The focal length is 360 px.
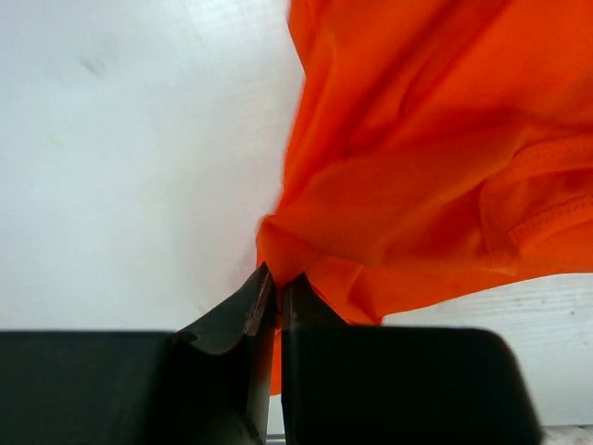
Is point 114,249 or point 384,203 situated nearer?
point 384,203

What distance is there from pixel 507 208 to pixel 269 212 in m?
0.135

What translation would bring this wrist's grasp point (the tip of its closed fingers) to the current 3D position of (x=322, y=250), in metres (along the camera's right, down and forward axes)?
(0.018, -0.008, 0.003)

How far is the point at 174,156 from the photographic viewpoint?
0.755 ft

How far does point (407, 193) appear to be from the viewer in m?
0.160

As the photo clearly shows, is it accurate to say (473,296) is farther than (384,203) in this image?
Yes

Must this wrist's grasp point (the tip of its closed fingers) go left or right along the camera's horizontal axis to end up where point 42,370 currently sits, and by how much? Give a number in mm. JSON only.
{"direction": "left", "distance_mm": 17}

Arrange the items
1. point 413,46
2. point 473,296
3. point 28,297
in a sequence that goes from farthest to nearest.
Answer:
point 28,297
point 473,296
point 413,46

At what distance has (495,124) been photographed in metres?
0.168

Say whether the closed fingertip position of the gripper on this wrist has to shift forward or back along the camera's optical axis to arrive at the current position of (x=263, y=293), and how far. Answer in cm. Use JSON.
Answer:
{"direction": "back", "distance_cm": 3.8}

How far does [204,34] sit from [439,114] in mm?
133

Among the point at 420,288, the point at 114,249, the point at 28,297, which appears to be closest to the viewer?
the point at 420,288

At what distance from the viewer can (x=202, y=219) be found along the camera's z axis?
24.6 centimetres

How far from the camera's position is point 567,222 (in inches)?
6.80

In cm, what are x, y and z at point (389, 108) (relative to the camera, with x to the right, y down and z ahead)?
(4.6, -5.6, 17.0)

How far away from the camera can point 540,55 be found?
0.152 meters

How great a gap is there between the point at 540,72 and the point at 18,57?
0.284m

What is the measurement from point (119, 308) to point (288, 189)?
0.192 metres

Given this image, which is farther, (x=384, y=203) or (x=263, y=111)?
(x=263, y=111)

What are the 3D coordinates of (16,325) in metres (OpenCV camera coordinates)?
(-0.248, 0.087, 0.321)

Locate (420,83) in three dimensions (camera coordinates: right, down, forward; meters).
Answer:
(0.058, -0.066, 0.165)

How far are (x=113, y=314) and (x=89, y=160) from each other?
13.0 cm

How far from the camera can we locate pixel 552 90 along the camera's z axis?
15.9cm

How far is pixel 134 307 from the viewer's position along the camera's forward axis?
29.0 cm

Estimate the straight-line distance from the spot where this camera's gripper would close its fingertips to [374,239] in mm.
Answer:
44

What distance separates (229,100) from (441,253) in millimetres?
145

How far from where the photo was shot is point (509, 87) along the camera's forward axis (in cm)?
15.8
